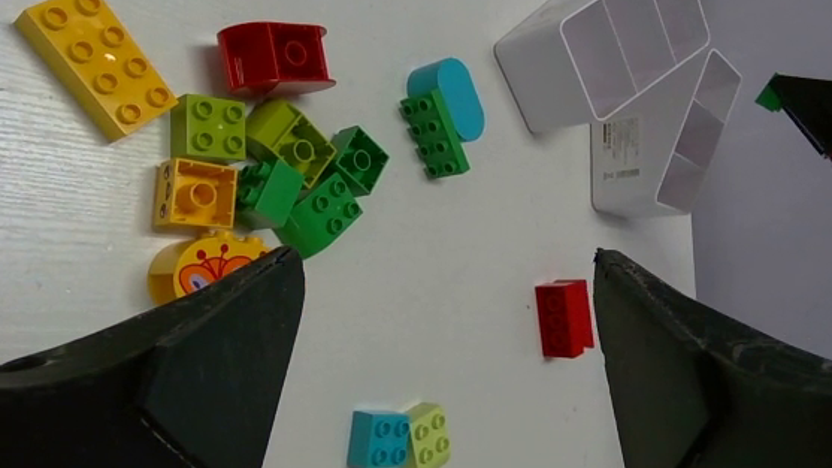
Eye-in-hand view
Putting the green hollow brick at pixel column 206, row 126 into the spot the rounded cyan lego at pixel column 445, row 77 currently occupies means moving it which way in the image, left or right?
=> right
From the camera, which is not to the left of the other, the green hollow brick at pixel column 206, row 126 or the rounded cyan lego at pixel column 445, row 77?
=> the rounded cyan lego
